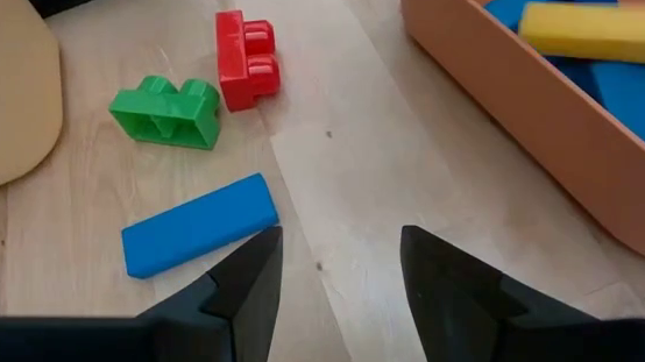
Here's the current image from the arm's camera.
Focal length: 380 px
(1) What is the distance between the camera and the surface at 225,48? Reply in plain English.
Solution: About 0.242 m from the camera.
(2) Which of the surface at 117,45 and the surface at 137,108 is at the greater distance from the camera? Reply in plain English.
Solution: The surface at 117,45.
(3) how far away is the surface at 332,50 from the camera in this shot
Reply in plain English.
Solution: 0.271 m from the camera.
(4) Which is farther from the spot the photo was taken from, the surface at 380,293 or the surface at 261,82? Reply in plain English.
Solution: The surface at 261,82, it's more distant.
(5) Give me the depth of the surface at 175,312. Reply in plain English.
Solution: Roughly 0.059 m.
